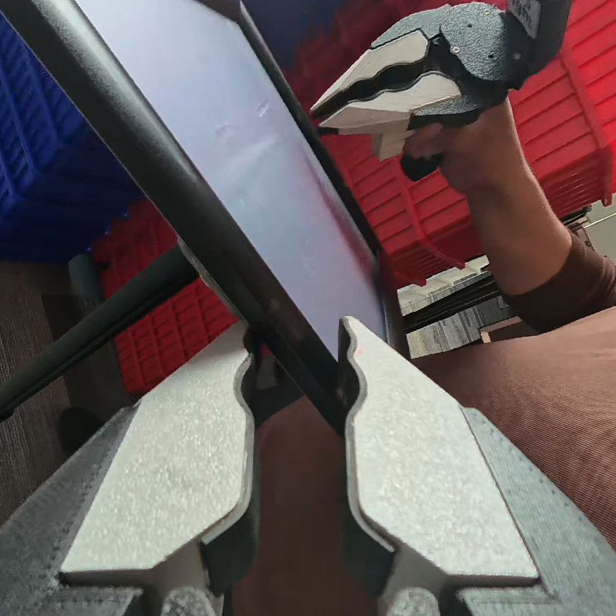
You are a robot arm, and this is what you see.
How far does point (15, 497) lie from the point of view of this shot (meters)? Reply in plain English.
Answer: I'd estimate 0.919 meters.
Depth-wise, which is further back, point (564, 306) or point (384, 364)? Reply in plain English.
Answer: Point (564, 306).
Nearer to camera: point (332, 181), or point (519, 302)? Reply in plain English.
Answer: Point (332, 181), by the look of it.
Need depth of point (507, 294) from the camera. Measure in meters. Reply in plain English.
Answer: About 0.533 meters.
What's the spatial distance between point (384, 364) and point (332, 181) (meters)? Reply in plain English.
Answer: Best guess: 0.261 meters.
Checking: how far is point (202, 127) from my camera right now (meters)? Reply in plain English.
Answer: Point (202, 127) sits about 0.173 meters away.
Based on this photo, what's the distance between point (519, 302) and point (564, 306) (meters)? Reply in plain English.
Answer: Around 0.047 meters.
